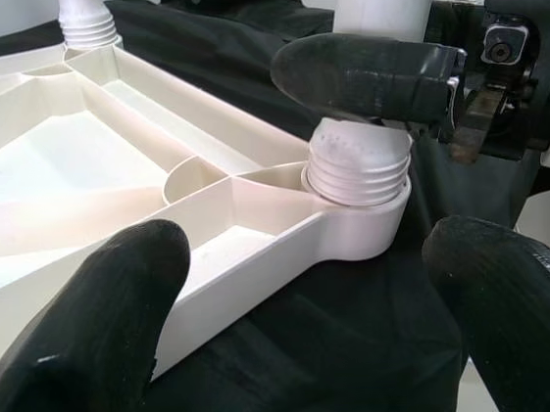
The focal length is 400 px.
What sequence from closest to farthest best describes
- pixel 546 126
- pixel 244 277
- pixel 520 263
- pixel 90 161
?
1. pixel 520 263
2. pixel 546 126
3. pixel 244 277
4. pixel 90 161

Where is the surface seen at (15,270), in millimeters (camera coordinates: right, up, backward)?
(-115, -29, -178)

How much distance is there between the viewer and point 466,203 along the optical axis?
24.7cm

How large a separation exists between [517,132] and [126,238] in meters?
0.129

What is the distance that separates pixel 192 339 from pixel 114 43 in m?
0.276

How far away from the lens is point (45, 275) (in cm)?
15.2

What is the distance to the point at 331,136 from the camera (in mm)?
176

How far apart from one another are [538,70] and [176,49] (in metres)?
0.379

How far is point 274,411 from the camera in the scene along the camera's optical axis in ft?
0.481

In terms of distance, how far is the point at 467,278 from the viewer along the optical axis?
0.265 ft

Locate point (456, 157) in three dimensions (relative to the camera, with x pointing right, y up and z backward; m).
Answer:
(0.067, 0.018, -0.151)

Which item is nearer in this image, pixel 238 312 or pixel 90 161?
pixel 238 312

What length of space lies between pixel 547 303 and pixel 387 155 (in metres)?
0.115

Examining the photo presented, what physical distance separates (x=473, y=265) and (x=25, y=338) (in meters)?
0.079

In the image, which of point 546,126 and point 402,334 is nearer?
point 546,126

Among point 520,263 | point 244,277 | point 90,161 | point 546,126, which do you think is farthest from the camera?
point 90,161

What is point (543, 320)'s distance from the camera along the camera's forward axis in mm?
62

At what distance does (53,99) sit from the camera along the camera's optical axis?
28.1cm

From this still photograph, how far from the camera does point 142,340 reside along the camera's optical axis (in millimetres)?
71

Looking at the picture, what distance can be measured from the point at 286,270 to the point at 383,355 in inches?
2.14

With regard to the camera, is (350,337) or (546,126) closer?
(546,126)

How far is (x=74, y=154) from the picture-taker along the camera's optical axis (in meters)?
0.250

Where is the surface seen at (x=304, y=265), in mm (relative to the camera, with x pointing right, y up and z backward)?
(14, -29, -194)
